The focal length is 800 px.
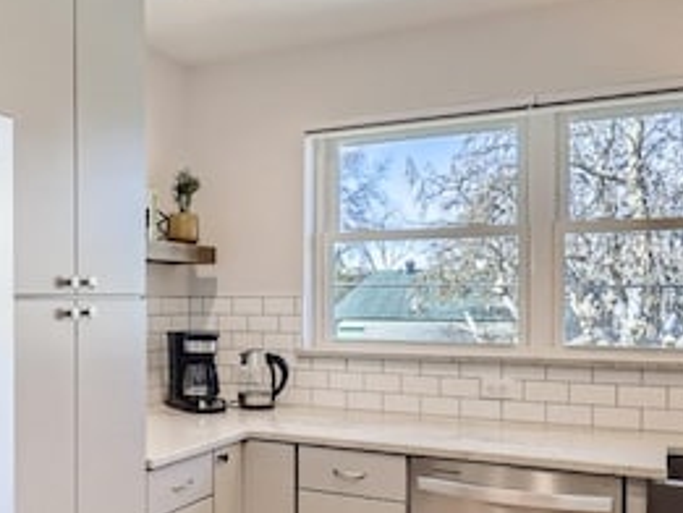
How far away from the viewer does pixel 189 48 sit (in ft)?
11.2

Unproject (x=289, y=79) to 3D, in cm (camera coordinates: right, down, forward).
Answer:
(-24, -76, 348)

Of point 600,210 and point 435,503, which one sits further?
point 600,210

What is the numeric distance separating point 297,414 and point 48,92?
1708mm

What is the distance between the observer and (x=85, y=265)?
1.98 meters

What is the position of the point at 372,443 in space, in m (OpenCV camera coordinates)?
(0.09, 0.60, 2.56)

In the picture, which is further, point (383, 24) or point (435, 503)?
point (383, 24)

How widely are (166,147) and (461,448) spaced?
6.08 feet

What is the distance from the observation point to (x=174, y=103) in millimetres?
3544

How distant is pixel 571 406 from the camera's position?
303 centimetres

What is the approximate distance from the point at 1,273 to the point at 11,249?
0.08 metres

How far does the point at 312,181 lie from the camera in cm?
347

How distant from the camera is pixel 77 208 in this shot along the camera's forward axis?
1958mm

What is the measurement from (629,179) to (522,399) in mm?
893

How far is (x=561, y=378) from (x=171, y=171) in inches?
72.1

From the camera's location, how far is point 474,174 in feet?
10.8

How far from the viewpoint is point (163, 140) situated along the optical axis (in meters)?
3.46

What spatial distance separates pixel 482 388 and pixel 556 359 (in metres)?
0.29

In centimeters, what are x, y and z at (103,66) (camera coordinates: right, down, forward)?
(-64, -51, 209)

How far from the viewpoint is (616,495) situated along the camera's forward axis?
232cm
